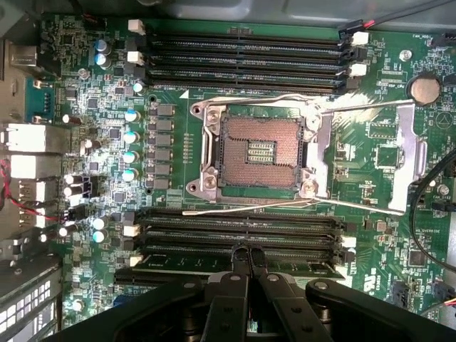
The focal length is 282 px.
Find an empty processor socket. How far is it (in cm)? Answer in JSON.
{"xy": [260, 150], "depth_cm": 20.0}
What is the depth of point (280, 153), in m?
0.20
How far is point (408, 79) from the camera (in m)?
0.20
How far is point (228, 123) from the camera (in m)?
0.20
